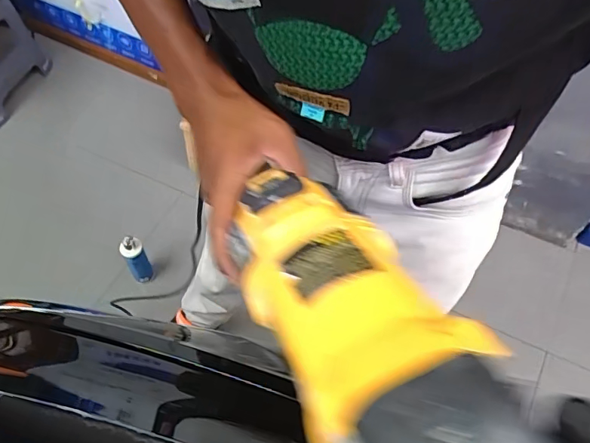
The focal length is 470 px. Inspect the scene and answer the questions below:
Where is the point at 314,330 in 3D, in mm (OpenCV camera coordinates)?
(9, 55, 229)

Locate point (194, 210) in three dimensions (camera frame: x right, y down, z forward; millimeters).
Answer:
(-336, -32, 1541)

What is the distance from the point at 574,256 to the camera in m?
1.49

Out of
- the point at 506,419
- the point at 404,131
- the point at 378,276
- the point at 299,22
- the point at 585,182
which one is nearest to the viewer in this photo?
the point at 506,419

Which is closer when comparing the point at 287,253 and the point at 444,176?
the point at 287,253

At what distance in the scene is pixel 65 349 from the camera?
3.071ft

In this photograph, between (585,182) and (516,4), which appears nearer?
(516,4)

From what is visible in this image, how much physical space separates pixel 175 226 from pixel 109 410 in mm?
671

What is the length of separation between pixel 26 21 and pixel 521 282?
2025mm

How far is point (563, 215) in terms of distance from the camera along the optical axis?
1434 mm

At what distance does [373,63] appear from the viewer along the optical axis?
317 mm

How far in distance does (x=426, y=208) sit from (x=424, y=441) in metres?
0.39

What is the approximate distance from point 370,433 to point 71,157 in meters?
2.20

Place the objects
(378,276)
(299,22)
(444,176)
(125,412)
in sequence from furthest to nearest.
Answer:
(125,412)
(444,176)
(299,22)
(378,276)

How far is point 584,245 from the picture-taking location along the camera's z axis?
4.955 ft

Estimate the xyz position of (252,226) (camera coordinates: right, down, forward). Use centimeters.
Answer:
(-2.9, 0.4, 30.6)

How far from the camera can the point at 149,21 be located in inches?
15.76

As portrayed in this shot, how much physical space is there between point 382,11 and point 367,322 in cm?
17.1

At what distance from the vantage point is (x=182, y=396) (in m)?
1.00

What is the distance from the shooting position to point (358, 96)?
1.167 ft

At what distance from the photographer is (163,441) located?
32.2 centimetres

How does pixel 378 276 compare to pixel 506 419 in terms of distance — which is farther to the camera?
pixel 378 276

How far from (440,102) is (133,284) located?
119.8cm
